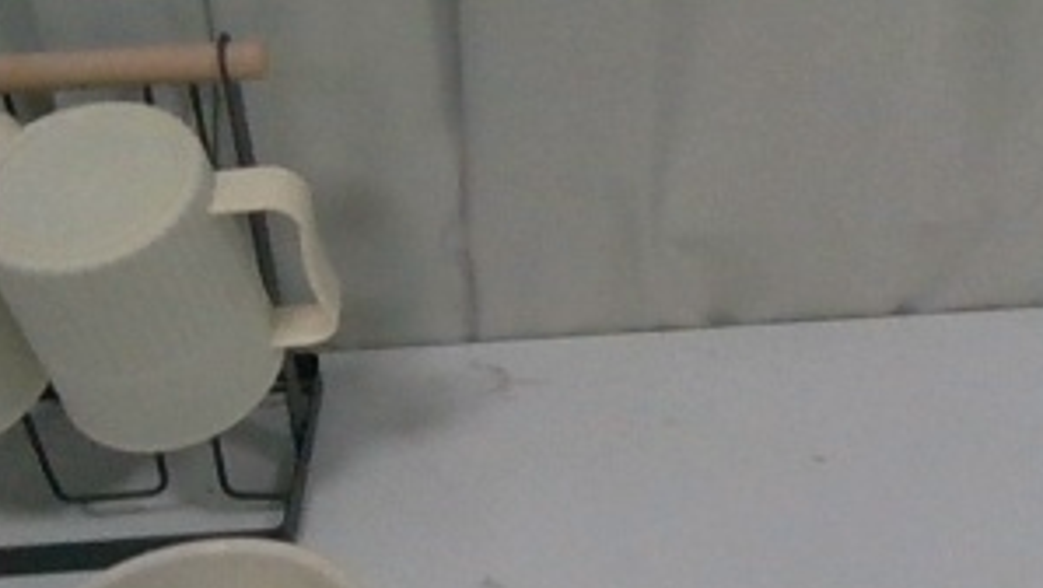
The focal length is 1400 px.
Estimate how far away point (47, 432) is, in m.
0.549
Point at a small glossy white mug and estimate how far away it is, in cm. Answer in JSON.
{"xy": [103, 218], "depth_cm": 42.3}
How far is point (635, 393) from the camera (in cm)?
61.7
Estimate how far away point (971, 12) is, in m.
0.564
